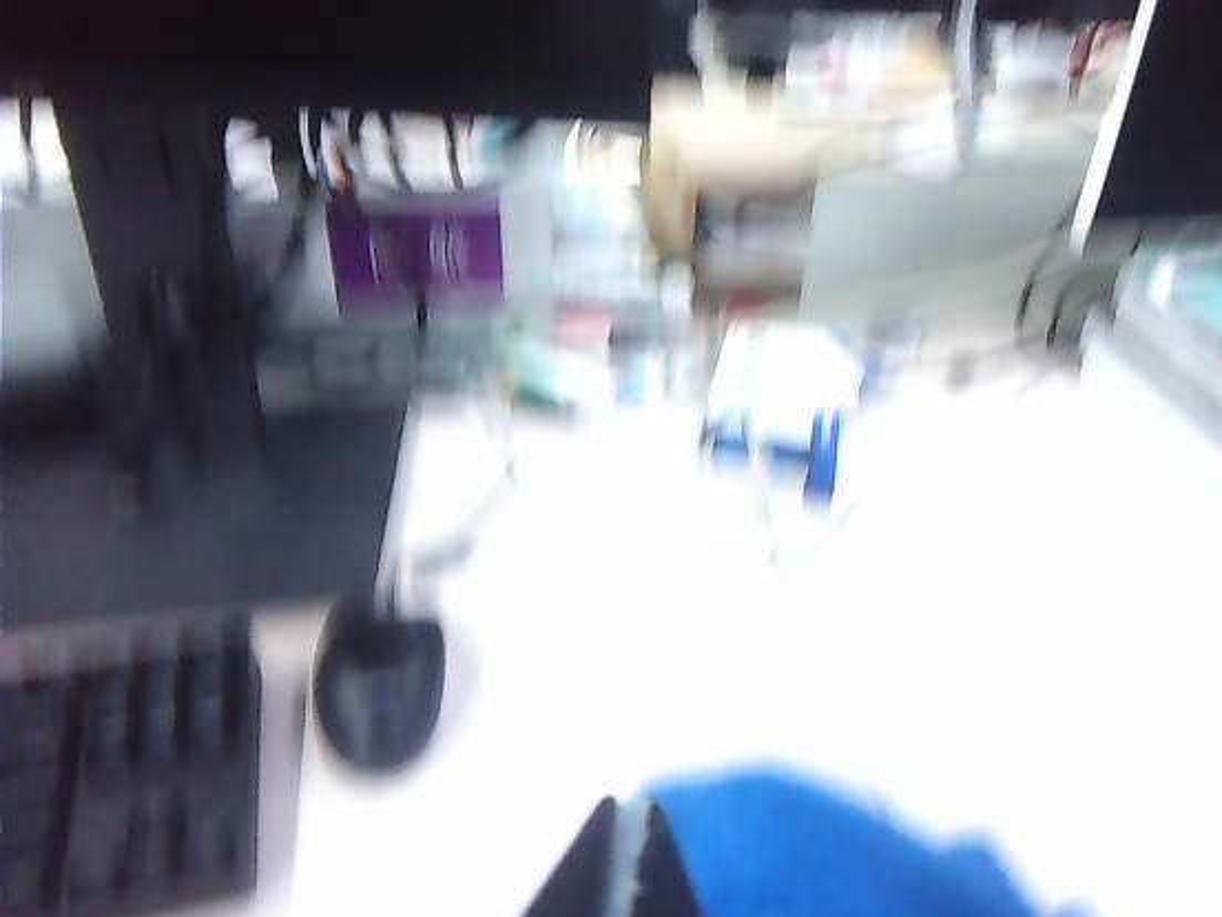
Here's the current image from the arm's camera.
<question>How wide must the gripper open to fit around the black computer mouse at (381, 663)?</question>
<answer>5.9 centimetres</answer>
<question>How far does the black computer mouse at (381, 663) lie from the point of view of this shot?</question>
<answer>48.7 centimetres</answer>
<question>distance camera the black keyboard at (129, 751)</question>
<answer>43.5 centimetres</answer>
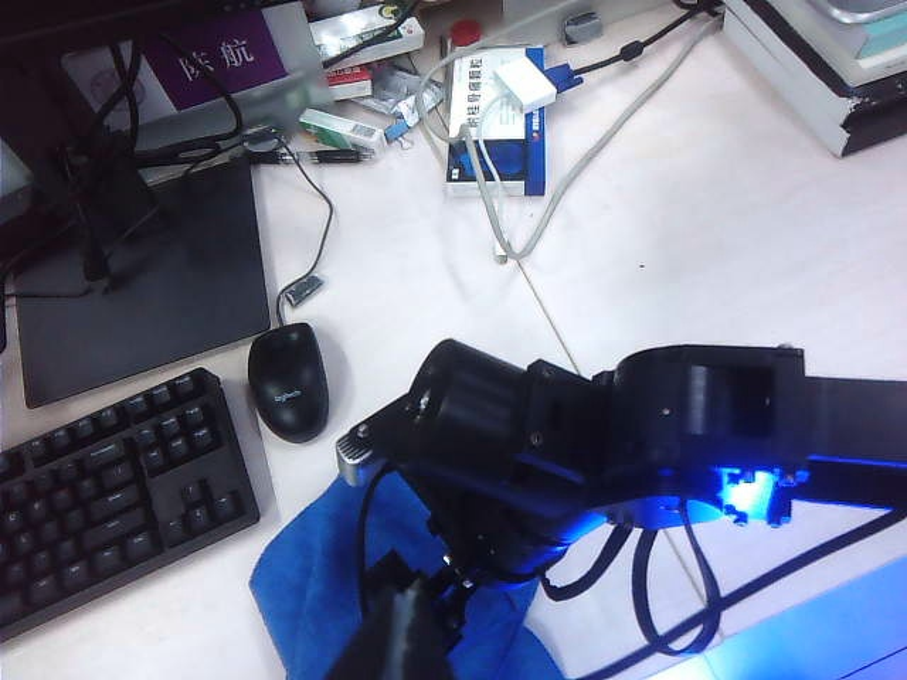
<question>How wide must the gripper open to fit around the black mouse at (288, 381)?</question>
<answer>5.8 centimetres</answer>
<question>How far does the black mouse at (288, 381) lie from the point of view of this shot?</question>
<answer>52.4 centimetres</answer>
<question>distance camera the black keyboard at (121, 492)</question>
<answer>49.1 centimetres</answer>
